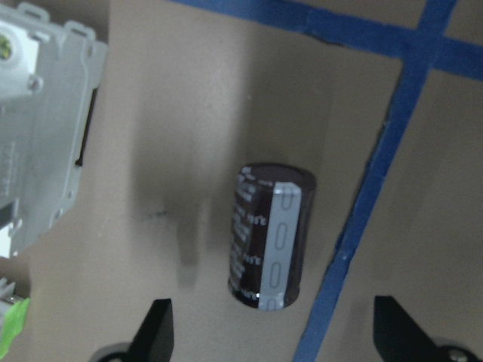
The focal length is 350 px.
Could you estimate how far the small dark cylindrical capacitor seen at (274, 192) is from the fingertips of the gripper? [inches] 3 inches
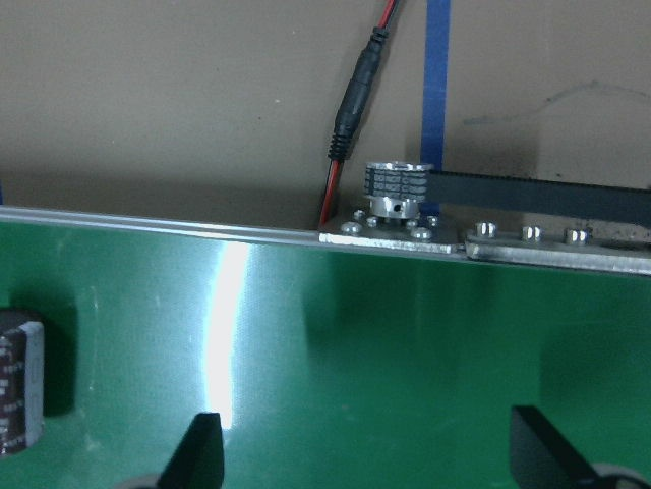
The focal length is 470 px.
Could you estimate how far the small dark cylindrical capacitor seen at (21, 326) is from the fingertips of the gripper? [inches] 5 inches
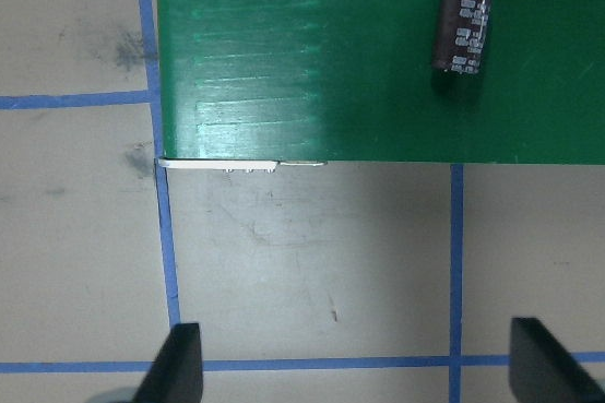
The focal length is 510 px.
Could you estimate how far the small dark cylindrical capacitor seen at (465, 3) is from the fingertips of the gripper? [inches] 9 inches
